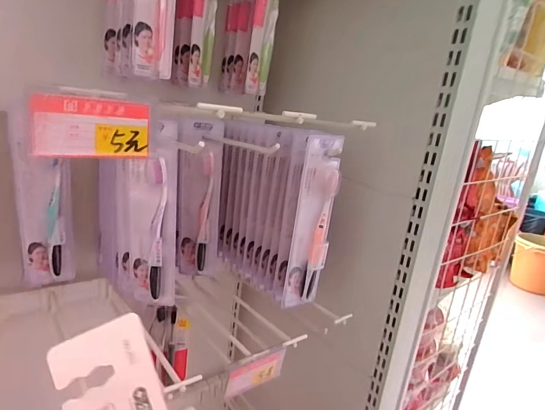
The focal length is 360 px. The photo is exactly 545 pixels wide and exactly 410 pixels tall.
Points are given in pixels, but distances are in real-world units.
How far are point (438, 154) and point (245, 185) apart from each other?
0.275m

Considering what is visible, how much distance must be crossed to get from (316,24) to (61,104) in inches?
20.34

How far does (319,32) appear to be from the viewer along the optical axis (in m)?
0.628

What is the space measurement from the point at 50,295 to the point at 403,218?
528 mm

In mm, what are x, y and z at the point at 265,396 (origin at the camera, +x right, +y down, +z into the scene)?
(-19, 485, 922)

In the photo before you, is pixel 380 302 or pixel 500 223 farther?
pixel 500 223

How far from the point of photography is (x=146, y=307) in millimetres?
626

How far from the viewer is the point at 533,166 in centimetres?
77.7

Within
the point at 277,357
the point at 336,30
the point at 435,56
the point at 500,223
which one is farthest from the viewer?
the point at 500,223

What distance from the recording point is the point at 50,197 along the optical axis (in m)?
0.460

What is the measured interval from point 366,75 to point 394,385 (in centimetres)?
54.1

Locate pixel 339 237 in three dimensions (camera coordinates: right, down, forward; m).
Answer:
(0.122, 0.060, 0.660)

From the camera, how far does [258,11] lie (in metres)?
0.527

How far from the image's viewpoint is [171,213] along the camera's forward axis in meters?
0.436

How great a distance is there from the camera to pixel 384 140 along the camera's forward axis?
0.577 meters

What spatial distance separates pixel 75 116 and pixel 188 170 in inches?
11.37

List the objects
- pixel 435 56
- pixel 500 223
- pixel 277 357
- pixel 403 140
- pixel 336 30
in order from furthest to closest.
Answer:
pixel 500 223 > pixel 336 30 > pixel 403 140 > pixel 435 56 > pixel 277 357

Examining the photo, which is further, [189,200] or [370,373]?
[370,373]

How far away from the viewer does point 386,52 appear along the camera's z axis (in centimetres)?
55.7

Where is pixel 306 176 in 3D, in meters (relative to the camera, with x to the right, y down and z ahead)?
(0.041, -0.035, 0.448)

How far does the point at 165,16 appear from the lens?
41.1 cm

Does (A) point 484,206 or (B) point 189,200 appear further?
(A) point 484,206

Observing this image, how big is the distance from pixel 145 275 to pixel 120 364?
0.296 meters
